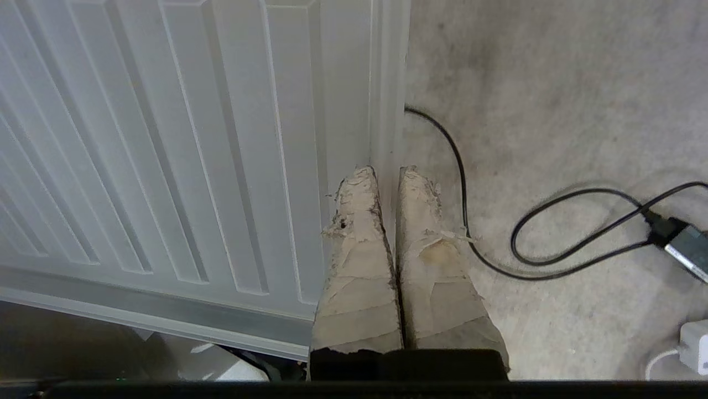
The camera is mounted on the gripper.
How far is the spot at pixel <603, 251> from where the picture was taken? Measure in mm.
536mm.
How far away from the viewer does the spot at pixel <662, 78> sit? Measure in mm.
475mm.
In this photo, does the spot at pixel <420, 34> lie less than 200mm from the point the shot was taken from? Return a boolean.
False
How far back from the lens is the spot at pixel <523, 254>? Measure in mm.
537mm.
How far is the spot at pixel <609, 177> from where the picture was taken? Measure in mm.
508mm.
Checking: how far is the spot at pixel <488, 108> from my camera right now? Measure in mm.
492mm.
How far back from the lens is the spot at pixel <451, 60>? Measure in mm.
481mm.
